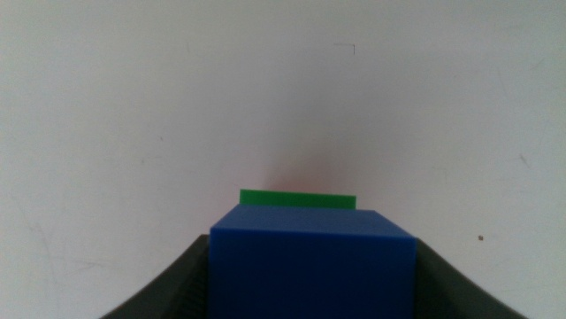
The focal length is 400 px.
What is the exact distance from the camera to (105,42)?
0.903 feet

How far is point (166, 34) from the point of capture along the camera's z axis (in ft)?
0.91

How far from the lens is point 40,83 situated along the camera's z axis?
10.67 inches

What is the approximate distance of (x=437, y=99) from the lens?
0.902ft

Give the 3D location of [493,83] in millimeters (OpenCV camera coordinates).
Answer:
(149, -54, 277)

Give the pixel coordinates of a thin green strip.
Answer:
[297,199]

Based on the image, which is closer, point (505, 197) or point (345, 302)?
point (345, 302)

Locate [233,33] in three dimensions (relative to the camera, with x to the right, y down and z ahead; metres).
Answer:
(-0.030, -0.089, 0.278)

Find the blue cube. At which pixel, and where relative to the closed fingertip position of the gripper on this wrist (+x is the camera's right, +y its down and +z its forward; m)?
(312, 261), offset (0.002, -0.007, -0.018)

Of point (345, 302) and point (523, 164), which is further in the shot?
point (523, 164)

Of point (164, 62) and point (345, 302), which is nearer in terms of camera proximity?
point (345, 302)

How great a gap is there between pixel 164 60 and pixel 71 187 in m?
0.10

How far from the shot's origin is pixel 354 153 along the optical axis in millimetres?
270

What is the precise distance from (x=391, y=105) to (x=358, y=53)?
0.04 m

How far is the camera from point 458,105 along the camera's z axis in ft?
0.90

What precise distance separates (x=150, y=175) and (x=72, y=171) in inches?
2.02

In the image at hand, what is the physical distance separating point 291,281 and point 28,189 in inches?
9.13

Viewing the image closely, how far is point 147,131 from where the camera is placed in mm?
268

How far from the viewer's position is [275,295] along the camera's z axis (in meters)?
0.10
